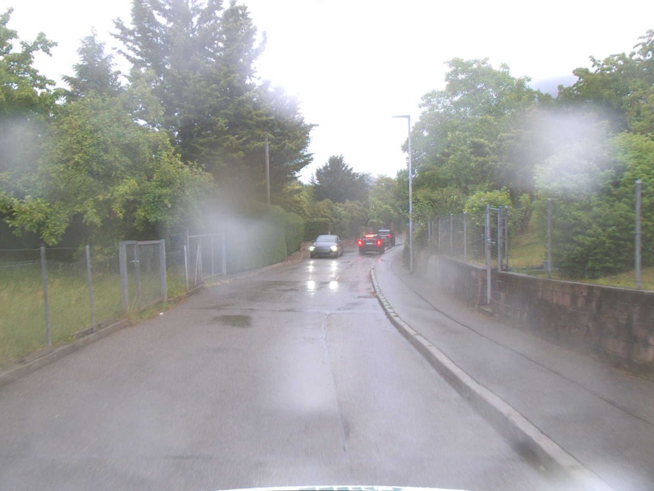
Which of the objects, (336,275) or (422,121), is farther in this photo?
(422,121)

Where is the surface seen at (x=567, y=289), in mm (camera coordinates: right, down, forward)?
(3159, 549, 8730)

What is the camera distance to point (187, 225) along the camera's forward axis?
2374 centimetres

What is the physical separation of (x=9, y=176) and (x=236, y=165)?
2297 cm

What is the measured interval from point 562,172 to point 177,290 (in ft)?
30.3

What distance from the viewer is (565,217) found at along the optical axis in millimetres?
9598

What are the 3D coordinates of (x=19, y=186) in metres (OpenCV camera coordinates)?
(-8.00, -1.45, 17.07)

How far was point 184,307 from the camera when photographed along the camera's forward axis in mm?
13692

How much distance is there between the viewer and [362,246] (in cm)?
4958

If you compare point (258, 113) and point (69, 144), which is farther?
point (258, 113)

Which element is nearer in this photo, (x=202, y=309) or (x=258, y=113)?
(x=202, y=309)

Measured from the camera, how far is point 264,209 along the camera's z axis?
28792 millimetres

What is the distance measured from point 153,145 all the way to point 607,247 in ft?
40.6

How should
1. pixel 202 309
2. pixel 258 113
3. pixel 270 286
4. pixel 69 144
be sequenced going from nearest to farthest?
pixel 202 309, pixel 69 144, pixel 270 286, pixel 258 113

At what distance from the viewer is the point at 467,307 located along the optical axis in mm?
13205

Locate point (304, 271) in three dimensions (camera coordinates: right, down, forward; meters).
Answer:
(-0.91, 1.00, 26.75)

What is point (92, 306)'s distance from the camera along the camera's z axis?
33.8ft

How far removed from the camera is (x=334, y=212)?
57.4 m

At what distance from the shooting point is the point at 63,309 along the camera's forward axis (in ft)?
30.7

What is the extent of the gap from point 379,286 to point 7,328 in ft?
39.7

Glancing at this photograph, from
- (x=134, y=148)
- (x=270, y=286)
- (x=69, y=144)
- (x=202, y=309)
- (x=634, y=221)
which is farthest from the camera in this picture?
(x=270, y=286)

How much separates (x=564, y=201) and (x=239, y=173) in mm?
36863

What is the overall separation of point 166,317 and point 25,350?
14.2 feet
